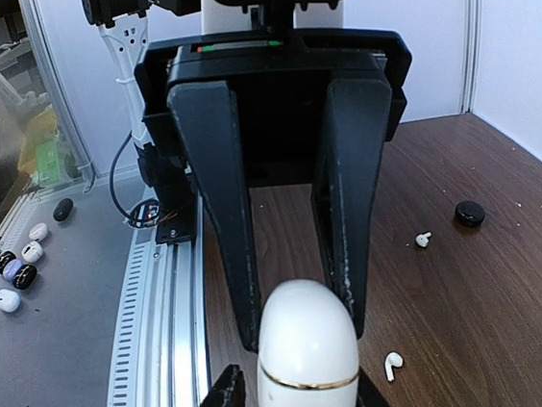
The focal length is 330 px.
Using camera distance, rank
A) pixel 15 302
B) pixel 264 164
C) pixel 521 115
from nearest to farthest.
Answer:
pixel 264 164 → pixel 15 302 → pixel 521 115

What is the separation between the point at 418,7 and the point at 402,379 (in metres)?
0.758

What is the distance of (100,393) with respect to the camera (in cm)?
30.9

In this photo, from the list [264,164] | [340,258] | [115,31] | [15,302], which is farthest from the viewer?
[15,302]

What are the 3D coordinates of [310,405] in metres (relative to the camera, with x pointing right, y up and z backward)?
(0.008, -0.041, -0.057)

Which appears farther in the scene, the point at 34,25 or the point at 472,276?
the point at 34,25

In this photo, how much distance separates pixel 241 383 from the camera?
8.6 centimetres

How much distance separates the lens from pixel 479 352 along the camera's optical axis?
0.924 feet

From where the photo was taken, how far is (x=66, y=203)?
0.627 metres

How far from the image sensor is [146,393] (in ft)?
1.012

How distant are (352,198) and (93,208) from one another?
26.68 inches

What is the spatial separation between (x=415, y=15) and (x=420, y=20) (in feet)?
0.063

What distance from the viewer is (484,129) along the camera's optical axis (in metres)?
0.660

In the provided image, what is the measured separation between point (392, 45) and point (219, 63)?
6.3cm

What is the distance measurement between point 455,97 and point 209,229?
0.743 m

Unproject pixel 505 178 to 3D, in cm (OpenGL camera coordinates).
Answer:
(44.1, 4.8, -50.5)

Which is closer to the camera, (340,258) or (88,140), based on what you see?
(340,258)

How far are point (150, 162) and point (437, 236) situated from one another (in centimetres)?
44.4

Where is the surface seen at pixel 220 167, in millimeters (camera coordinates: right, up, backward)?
(-14, 10, -87)

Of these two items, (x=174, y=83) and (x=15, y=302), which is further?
(x=15, y=302)

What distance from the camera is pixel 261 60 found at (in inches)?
3.75

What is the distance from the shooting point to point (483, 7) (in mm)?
587

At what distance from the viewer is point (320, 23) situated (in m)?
0.104
